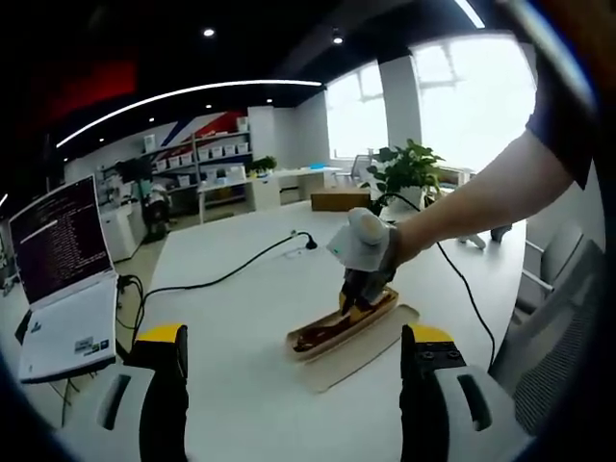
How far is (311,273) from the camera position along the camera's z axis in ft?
1.709

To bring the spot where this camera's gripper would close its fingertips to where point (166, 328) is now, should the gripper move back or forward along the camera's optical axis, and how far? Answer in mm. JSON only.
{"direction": "back", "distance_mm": 40}

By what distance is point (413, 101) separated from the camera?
206.8cm

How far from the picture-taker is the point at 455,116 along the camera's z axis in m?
1.636

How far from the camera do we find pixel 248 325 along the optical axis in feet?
1.188

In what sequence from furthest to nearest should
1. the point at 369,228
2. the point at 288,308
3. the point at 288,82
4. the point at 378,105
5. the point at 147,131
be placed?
the point at 147,131, the point at 288,82, the point at 378,105, the point at 288,308, the point at 369,228

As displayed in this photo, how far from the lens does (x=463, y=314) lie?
29.7 centimetres

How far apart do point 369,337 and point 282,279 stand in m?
0.267

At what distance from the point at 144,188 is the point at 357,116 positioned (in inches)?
175.39

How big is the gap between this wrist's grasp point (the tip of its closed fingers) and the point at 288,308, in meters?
0.301

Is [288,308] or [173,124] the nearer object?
[288,308]

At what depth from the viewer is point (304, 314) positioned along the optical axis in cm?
38.4

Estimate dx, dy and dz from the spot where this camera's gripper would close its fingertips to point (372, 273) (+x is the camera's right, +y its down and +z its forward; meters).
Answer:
(0.106, 0.008, 0.157)

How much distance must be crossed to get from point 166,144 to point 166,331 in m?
6.650

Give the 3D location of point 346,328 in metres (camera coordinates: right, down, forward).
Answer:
(0.076, 0.164, 0.319)

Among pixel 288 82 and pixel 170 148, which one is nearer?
pixel 288 82

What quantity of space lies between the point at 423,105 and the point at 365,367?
3.044 m

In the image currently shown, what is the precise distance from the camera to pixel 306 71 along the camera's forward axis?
343.9 cm

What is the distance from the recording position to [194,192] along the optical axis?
504.3 cm

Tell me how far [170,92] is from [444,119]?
503.0cm

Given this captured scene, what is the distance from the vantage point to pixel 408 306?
0.356m

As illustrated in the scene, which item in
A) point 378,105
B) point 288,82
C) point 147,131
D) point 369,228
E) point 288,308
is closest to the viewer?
point 369,228

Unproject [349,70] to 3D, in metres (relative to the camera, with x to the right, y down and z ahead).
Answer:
(0.979, -3.320, 3.081)

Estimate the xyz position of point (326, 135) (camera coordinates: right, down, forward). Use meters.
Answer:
(0.585, -2.318, 4.384)

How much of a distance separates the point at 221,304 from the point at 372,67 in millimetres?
4010

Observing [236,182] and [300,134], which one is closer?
[236,182]

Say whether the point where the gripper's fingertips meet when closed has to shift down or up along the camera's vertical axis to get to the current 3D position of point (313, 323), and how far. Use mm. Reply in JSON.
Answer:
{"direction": "down", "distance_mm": 106}
